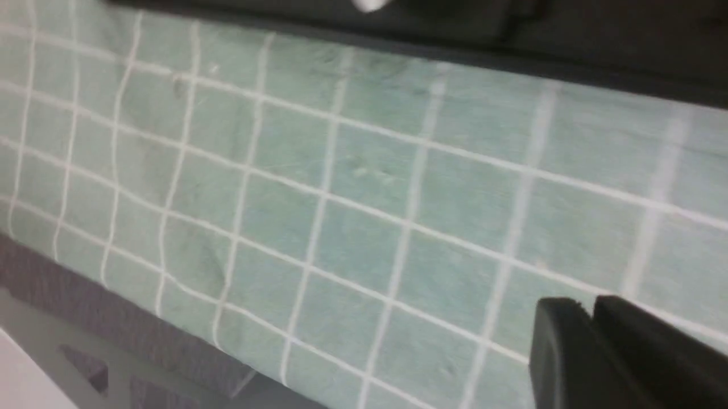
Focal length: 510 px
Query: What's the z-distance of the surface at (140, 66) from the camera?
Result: Around 0.295 m.
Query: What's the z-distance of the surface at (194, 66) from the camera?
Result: Around 0.280 m.
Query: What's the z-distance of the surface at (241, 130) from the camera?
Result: Around 0.272 m.
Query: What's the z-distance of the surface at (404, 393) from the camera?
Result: Around 0.247 m.
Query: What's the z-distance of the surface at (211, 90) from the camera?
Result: Around 0.277 m.
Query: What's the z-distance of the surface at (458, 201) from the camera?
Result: Around 0.229 m.
